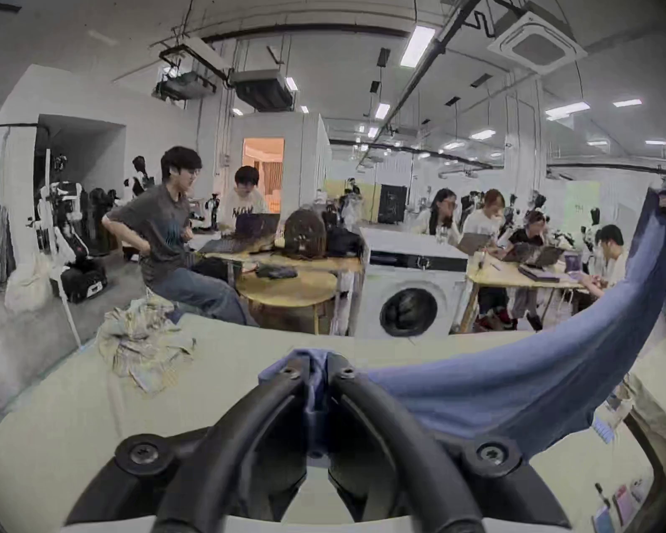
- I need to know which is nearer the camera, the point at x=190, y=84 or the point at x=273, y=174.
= point at x=190, y=84
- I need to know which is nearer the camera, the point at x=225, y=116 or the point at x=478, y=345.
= point at x=478, y=345
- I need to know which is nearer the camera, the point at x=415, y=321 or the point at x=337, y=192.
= point at x=415, y=321
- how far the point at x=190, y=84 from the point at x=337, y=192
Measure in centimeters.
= 463
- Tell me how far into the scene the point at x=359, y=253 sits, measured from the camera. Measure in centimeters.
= 140
